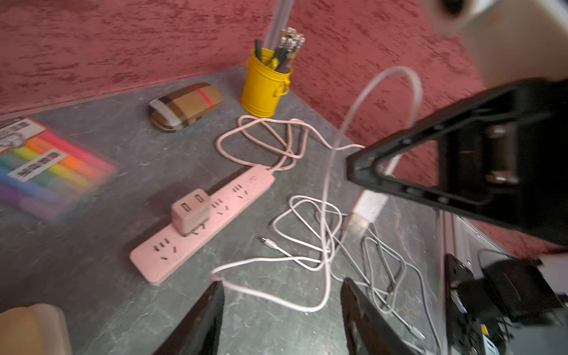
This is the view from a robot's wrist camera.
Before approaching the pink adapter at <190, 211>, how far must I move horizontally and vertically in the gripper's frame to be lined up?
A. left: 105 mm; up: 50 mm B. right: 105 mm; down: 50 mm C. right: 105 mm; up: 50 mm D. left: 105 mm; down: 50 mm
D
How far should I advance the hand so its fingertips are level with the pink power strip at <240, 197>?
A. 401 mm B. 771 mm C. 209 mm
C
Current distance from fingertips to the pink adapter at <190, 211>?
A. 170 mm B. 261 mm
A
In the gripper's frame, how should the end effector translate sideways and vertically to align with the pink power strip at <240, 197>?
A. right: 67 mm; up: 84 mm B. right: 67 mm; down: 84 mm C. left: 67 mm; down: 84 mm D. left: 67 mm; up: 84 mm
C
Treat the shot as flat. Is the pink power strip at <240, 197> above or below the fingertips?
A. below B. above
B
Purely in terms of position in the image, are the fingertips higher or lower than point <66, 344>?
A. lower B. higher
B
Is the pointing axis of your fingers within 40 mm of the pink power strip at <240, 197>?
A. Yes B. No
B
